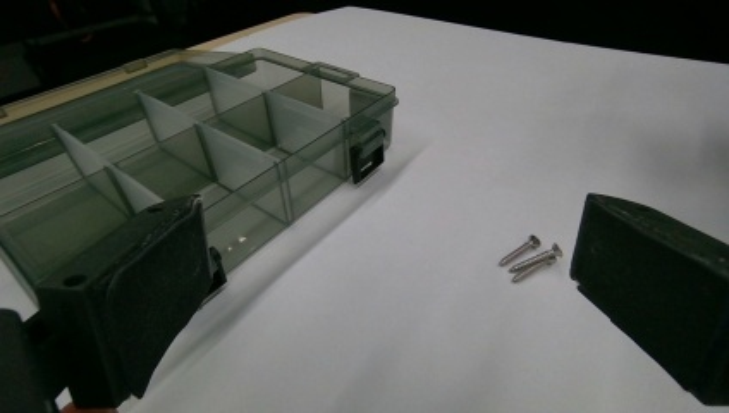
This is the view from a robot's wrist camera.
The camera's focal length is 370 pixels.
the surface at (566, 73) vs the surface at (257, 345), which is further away The surface at (566, 73).
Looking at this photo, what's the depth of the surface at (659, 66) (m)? 0.363 m.
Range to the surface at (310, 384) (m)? 0.136 m.
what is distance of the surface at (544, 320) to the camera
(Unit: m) 0.155 m.
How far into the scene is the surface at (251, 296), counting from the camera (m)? 0.166 m.
